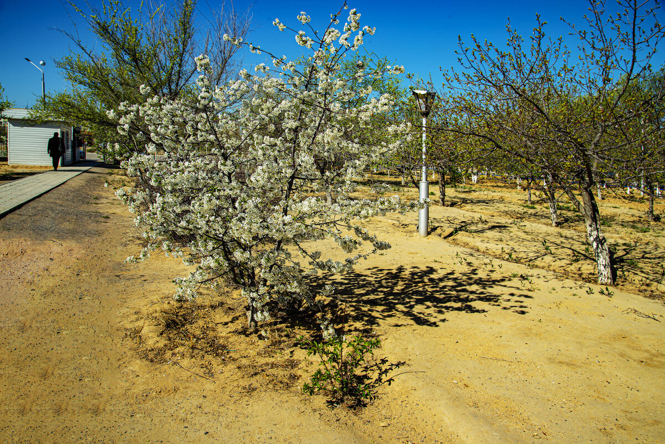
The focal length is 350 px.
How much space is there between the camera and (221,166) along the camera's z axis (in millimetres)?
4430

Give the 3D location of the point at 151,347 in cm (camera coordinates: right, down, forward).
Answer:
(-228, 158, 440)

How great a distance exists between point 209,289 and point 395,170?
21.2 feet

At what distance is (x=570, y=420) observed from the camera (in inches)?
127

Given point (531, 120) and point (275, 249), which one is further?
point (531, 120)

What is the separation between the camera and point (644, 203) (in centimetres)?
1734

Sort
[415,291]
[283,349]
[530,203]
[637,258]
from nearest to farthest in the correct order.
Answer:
[283,349], [415,291], [637,258], [530,203]

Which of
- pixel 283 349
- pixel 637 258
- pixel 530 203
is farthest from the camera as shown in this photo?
pixel 530 203

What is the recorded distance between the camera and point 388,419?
3.33 meters

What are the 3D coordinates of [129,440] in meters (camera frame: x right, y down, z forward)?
(-1.73, 1.87, 2.98)

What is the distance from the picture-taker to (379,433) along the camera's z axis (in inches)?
124

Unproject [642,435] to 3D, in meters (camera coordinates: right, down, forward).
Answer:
(2.68, 1.85, 3.01)

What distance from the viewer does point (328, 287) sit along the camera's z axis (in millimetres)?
4508

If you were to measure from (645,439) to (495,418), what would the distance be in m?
1.19

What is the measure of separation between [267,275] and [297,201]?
1.34 m

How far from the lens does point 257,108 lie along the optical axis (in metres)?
5.27

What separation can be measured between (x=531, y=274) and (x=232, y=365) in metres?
6.40

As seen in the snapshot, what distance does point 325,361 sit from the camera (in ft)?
13.2

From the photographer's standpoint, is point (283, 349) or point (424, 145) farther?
point (424, 145)

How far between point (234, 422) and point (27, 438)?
1.70 m

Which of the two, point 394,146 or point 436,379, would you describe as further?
point 394,146

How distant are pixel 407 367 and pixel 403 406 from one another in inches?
23.6

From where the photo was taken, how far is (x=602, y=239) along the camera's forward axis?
6.85 m
